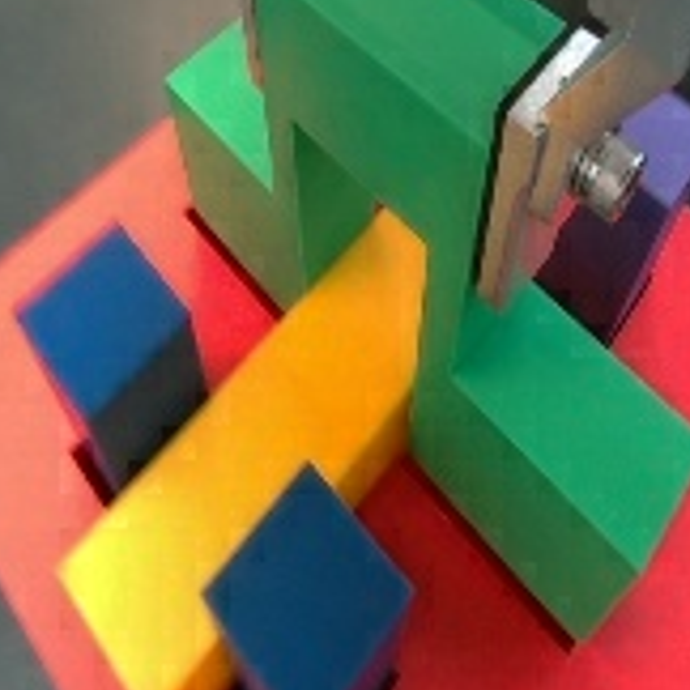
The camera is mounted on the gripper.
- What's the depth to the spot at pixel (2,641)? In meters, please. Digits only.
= 0.23
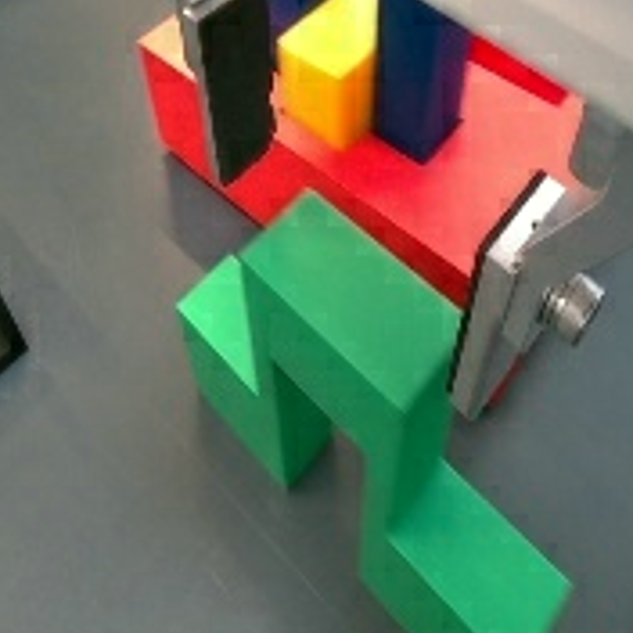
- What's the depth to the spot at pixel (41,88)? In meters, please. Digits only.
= 0.39
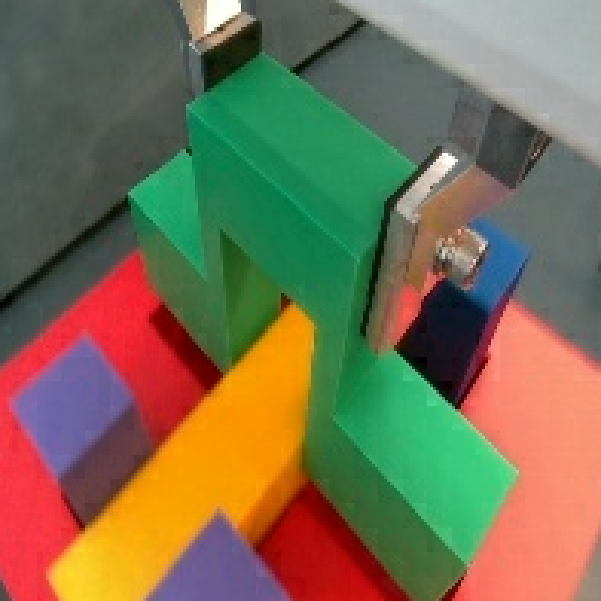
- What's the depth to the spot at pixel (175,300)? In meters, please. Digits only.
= 0.23
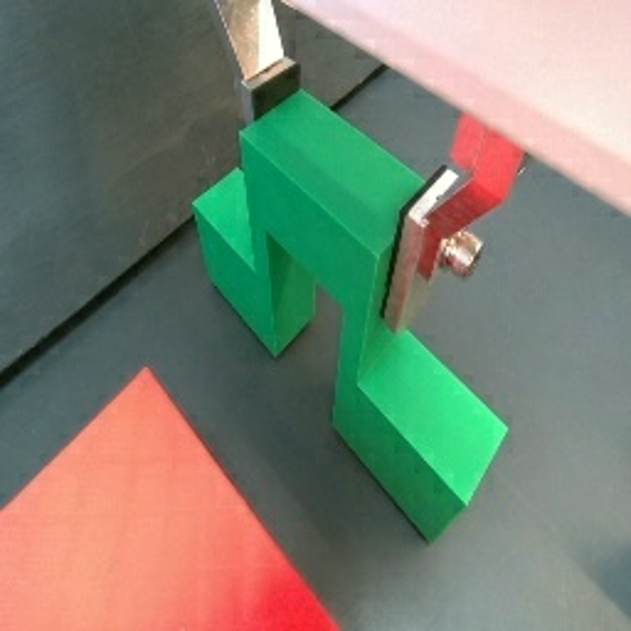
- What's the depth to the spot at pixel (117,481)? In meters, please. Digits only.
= 0.13
